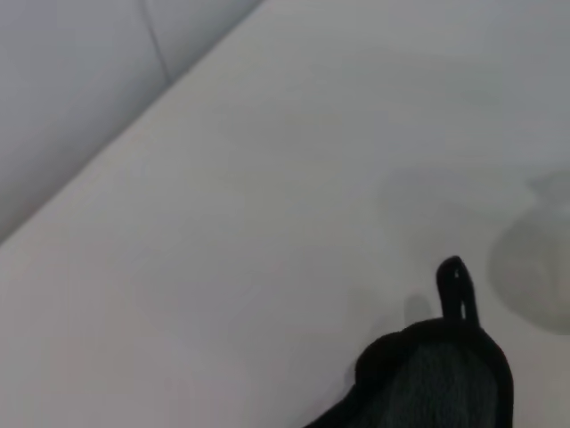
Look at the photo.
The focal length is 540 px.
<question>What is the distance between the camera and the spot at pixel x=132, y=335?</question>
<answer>28.0 cm</answer>
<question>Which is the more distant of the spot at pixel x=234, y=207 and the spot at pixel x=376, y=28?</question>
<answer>the spot at pixel x=376, y=28</answer>
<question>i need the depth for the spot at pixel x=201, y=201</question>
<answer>33.2 cm</answer>
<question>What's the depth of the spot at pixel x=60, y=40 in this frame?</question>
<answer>33.5 cm</answer>
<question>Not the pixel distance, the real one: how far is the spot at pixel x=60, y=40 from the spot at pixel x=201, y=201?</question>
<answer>13.1 cm</answer>
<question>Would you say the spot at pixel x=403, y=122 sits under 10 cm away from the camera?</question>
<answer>nope</answer>
